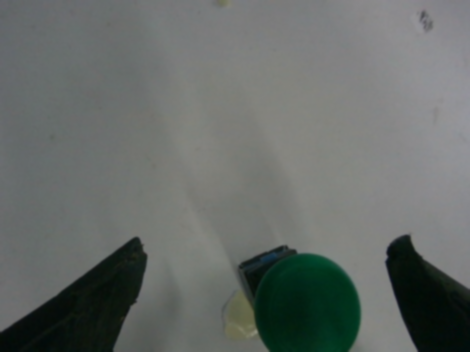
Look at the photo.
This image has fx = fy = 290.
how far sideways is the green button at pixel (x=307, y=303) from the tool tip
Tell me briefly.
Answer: 1.4 cm right.
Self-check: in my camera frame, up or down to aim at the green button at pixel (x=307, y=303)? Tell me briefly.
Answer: Needs to go down.
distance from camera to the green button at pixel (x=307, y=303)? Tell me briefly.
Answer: 9.7 cm, roughly.
